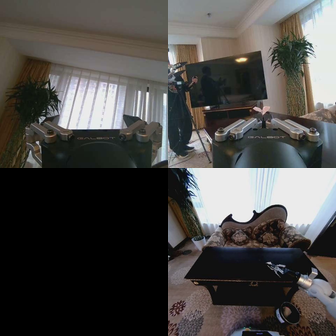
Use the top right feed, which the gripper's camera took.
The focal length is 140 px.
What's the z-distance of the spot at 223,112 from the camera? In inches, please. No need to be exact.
104 in

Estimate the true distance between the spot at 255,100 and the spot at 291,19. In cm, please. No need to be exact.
182 cm

